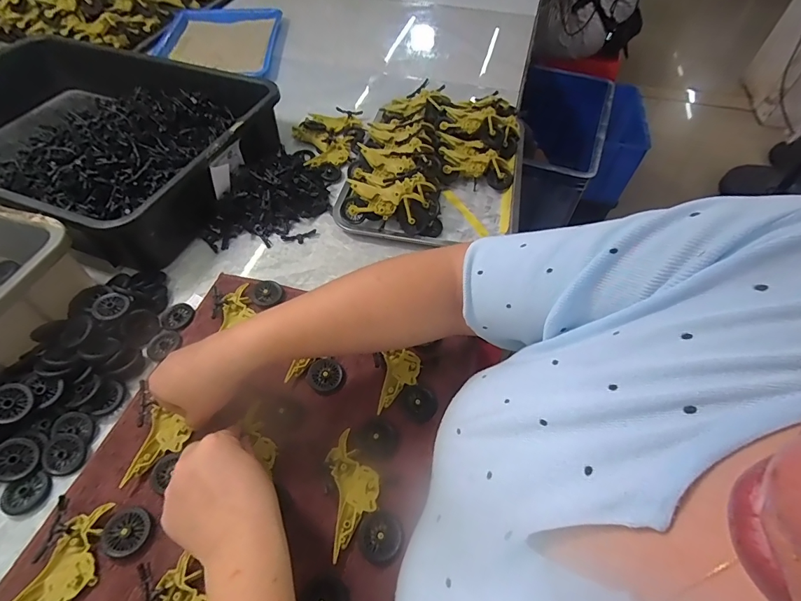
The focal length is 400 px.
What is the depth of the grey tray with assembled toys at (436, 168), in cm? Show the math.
Opposite edges: (348, 166), (517, 166)
True size ≈ 26.6 cm
Apparent size = 517 - 348 = 169 px
Distance from the camera = focal length · true size / apparent size = 400 · 26.6 / 169 = 63.0 cm
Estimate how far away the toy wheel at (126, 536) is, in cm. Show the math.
Opposite edges: (101, 532), (151, 532)
True size ≈ 4.2 cm
Apparent size = 151 - 101 = 50 px
Distance from the camera = focal length · true size / apparent size = 400 · 4.2 / 50 = 33.6 cm
